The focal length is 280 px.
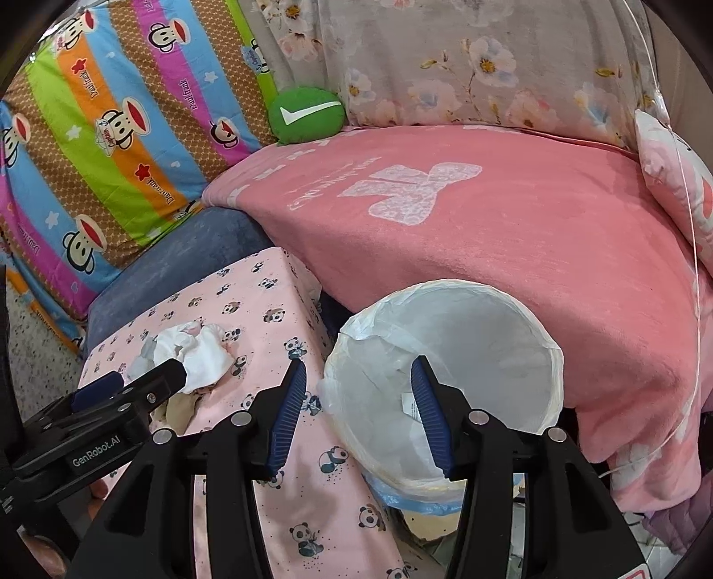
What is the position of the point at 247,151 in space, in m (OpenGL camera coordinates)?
(-0.493, 0.667, -1.040)

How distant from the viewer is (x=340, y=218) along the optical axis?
1.527 ft

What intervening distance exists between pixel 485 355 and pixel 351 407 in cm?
21.3

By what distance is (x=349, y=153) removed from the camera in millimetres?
750

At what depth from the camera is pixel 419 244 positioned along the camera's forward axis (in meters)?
0.369

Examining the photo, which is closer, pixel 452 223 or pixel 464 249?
pixel 464 249

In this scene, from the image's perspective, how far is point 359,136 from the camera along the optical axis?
35.06 inches

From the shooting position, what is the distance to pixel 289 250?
2.233 ft

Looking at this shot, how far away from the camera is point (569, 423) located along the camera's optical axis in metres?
0.331

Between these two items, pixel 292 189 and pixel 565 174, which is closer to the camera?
pixel 565 174

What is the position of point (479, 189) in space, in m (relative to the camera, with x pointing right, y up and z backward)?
(0.216, 0.197, -0.432)

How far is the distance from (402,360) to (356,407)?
4.92 inches

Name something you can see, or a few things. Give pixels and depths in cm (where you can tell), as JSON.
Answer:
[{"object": "printed wrapper", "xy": [408, 403]}, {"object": "bin", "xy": [486, 348], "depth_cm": 35.6}]

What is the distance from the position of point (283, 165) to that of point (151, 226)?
0.585 meters

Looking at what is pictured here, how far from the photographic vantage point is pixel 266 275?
1.562 ft

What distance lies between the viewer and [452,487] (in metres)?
0.172

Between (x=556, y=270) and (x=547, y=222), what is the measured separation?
4.08 inches

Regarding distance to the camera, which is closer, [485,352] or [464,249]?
[464,249]
